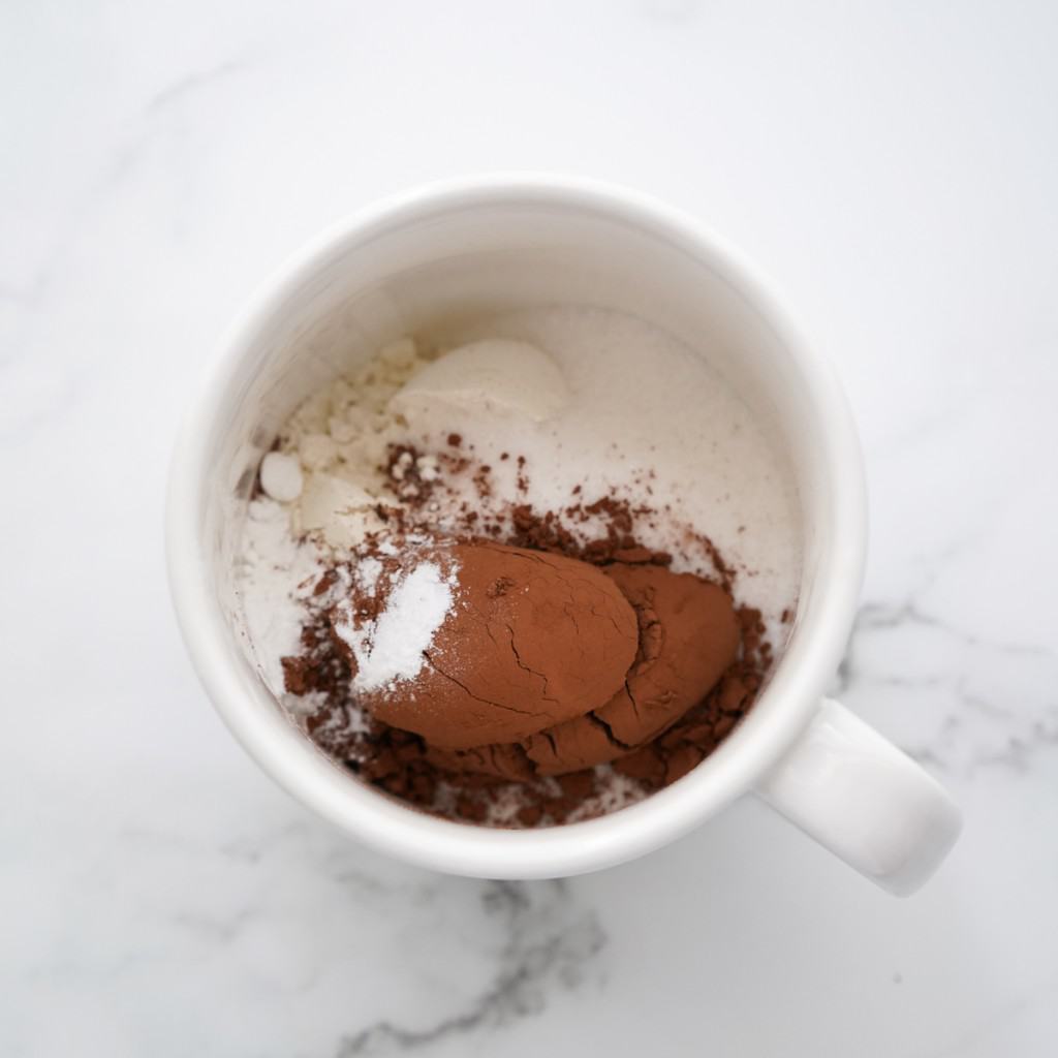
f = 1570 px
1. what is distance of the mug rim located at (x=584, y=834) to the camera
A) 9.1cm
B) 19.8cm
B
2. How far apart are the mug rim located at (x=584, y=834) and the cracked cocoa clump located at (x=646, y=689) in real space, point to point?
2.8cm
3. Looking at this photo, what's the depth of the cracked cocoa clump located at (x=646, y=689)?
A) 4.4cm
B) 7.5cm
C) 12.8cm
D) 21.8cm
D
4. For this image, determine the depth of the spot at (x=623, y=459).
A) 23.2cm
B) 33.2cm
C) 47.4cm
D) 67.8cm
A
5. how far away is the spot at (x=906, y=498) from the spot at (x=952, y=598)
1.7cm
